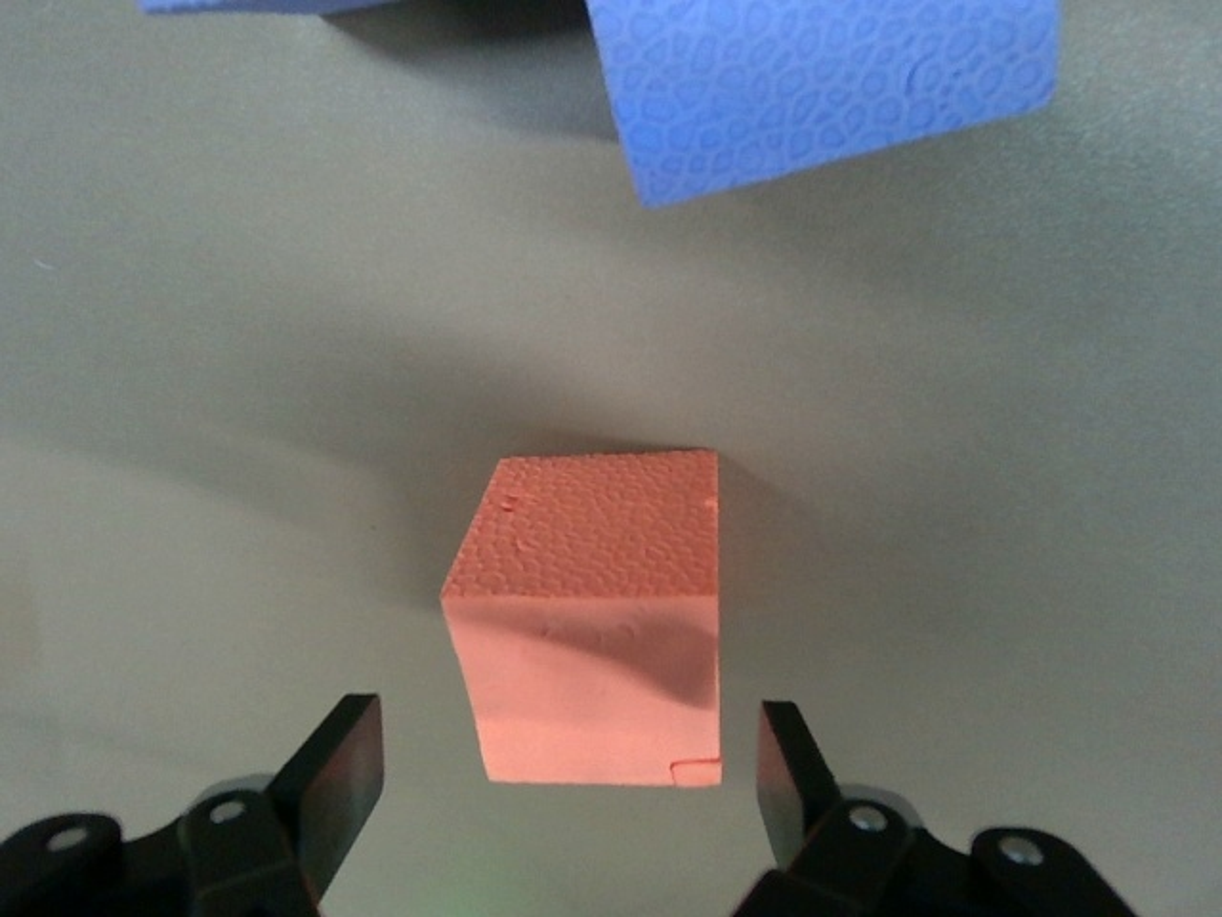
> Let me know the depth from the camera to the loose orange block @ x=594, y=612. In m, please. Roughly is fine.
Around 0.16 meters.
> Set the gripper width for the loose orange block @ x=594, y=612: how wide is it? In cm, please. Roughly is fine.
Close to 6 centimeters.
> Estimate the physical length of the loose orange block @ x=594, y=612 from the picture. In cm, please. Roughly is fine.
Roughly 8 centimeters.
